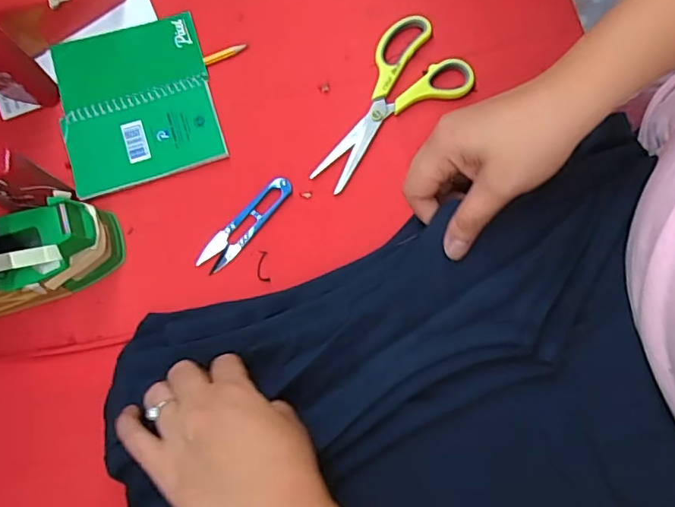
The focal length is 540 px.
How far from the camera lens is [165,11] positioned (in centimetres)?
51.7

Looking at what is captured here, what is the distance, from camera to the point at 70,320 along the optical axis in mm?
453

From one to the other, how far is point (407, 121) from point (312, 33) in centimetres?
13.0

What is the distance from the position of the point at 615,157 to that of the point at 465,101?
0.139 m

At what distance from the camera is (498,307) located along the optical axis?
0.398 m

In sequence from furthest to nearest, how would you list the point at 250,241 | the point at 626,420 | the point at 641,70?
the point at 250,241, the point at 626,420, the point at 641,70

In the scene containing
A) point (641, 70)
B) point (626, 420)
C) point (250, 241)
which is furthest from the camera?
point (250, 241)

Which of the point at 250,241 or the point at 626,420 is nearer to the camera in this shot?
the point at 626,420

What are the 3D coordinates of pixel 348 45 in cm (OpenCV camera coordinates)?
(1.0, -20.0, 51.3)

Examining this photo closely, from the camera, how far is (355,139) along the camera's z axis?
48.1 cm

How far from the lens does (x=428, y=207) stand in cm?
39.6

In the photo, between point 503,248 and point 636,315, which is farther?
point 503,248

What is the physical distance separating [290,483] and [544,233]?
0.251 metres

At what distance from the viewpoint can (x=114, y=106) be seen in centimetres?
48.6

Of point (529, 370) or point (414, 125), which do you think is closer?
point (529, 370)

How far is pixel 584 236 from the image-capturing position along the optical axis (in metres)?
0.404

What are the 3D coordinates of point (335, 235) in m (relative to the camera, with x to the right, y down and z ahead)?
(-0.001, -0.016, 0.472)

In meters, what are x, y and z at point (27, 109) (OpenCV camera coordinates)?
(-0.290, -0.135, 0.501)

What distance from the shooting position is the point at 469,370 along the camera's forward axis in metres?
0.402

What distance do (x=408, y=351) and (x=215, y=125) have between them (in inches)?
10.46

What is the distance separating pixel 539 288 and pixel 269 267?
0.218 metres

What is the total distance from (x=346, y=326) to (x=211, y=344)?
4.08 inches

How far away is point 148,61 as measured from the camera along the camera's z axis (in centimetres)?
50.3
